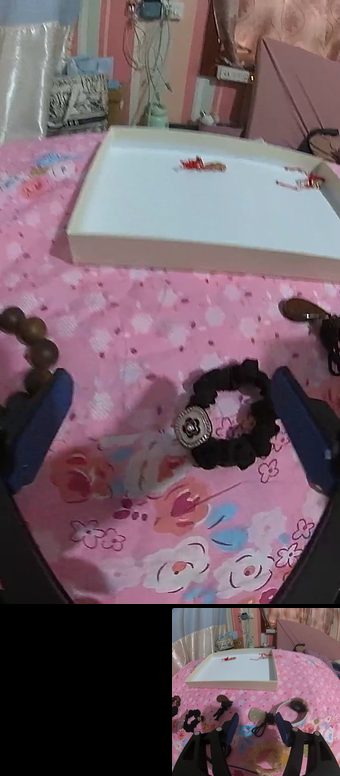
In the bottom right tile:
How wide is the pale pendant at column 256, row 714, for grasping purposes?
0.038 meters
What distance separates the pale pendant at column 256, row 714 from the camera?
0.172 meters
